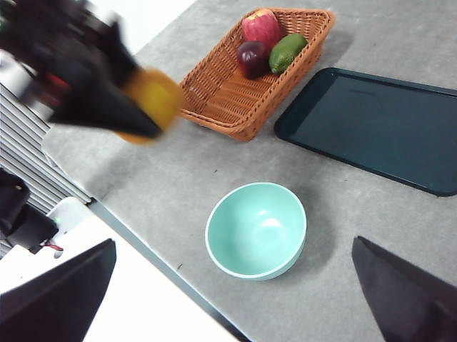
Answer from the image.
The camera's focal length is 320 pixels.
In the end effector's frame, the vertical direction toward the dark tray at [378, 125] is down.
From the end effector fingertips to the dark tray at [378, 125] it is 39.5cm.
